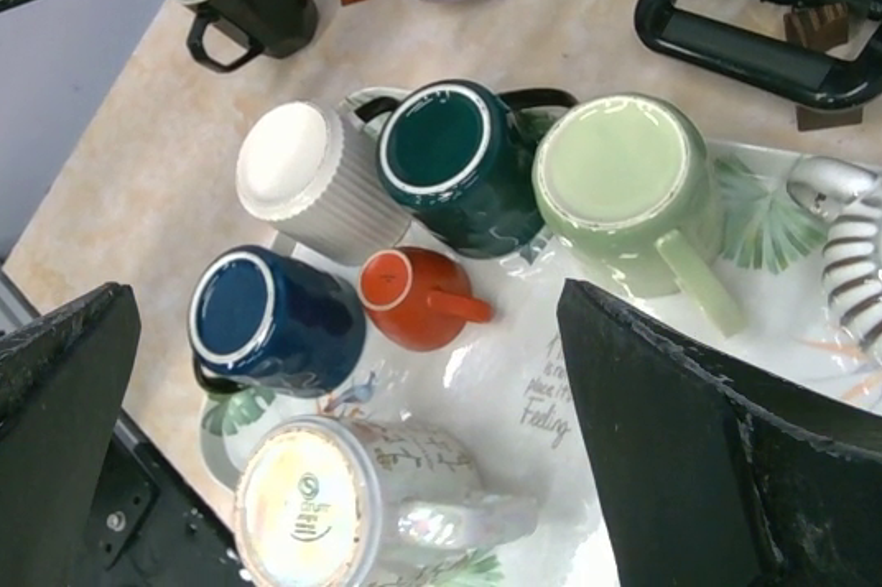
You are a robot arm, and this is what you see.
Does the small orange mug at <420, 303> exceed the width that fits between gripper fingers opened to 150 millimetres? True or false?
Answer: false
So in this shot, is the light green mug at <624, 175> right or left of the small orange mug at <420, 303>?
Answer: right
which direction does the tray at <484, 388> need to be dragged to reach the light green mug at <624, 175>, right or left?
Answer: right
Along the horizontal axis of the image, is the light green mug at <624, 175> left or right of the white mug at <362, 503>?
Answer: right
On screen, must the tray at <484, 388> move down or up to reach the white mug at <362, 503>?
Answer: down
